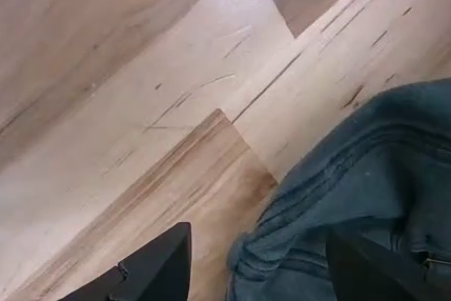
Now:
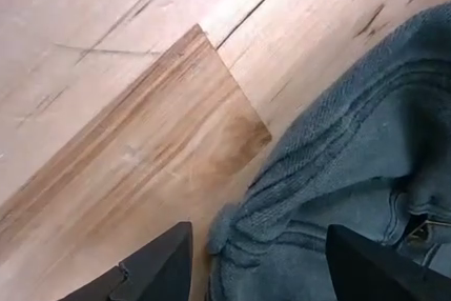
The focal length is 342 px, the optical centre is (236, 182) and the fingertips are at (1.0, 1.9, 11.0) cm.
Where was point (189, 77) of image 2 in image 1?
[214, 142]
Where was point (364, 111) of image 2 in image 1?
[345, 164]
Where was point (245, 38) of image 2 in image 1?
[253, 115]
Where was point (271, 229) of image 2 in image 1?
[272, 252]
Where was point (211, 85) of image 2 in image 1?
[229, 147]
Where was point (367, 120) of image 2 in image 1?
[349, 171]
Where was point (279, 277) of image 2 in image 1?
[289, 298]
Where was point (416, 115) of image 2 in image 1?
[397, 167]
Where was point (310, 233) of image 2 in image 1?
[314, 261]
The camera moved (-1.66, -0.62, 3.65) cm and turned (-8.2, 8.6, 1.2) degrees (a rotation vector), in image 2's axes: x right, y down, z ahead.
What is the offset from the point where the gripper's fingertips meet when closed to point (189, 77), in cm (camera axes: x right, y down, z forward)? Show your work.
In image 1: (214, 142)
Lens distortion: small
Without the rotation = (214, 142) rotated by (8.2, -8.6, -1.2) degrees = (159, 91)
Shift in x = 159 − 189 = -30 px
Pixels from centre = 159 − 236 = -77 px
Depth = (focal length × move right − pixels from centre × move ahead) / shift = (342 × (-1.66) − (-77) × 3.65) / (-30) = (-567.72 − (-281.05)) / (-30) = -286.67 / (-30) = 9.6 cm
Right of the camera = (x − centre x) × depth / focal length = (189 − 236) × 9.6 / 342 = -1.3 cm
Down from the camera = (y − centre y) × depth / focal length = (77 − 182) × 9.6 / 342 = -2.9 cm
From the fingertips = (right, down, depth) − fingertips = (-1.3, -2.9, 9.6) − (1.0, 1.9, 11.0) = (-2.3, -4.8, -1.4) cm
Would the fingertips close on that exact spot? no
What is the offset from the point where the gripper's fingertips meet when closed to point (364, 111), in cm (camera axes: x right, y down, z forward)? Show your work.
In image 1: (345, 164)
Lens distortion: small
Without the rotation = (345, 164) rotated by (8.2, -8.6, -1.2) degrees = (291, 114)
Shift in x = 291 − 364 = -73 px
Pixels from centre = 291 − 236 = 55 px
Depth = (focal length × move right − pixels from centre × move ahead) / shift = (342 × (-1.66) − 55 × 3.65) / (-73) = (-567.72 − 200.75) / (-73) = -768.47 / (-73) = 10.5 cm
Right of the camera = (x − centre x) × depth / focal length = (364 − 236) × 10.5 / 342 = 3.9 cm
Down from the camera = (y − centre y) × depth / focal length = (111 − 182) × 10.5 / 342 = -2.2 cm
From the fingertips = (right, down, depth) − fingertips = (3.9, -2.2, 10.5) − (1.0, 1.9, 11.0) = (2.9, -4.1, -0.5) cm
Would the fingertips close on that exact spot? no
